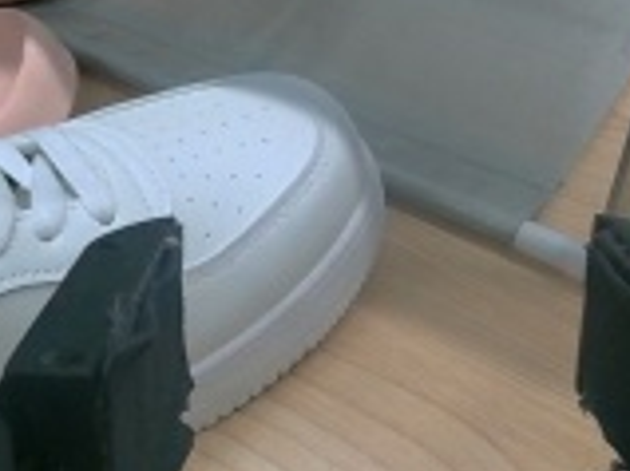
Operator: Compute the norm of the vector from the point at (358, 148) to the point at (271, 223). Give it in mm.
Robot: 45 mm
Operator: Which is further off, the point at (204, 168) or the point at (600, 267)?
Robot: the point at (204, 168)
Operator: How far away does the point at (465, 318) sit from the point where this was shot (mm)?
Robot: 272 mm
Operator: Who is nearer to the camera, the point at (271, 223) or the point at (156, 453)?
Robot: the point at (156, 453)
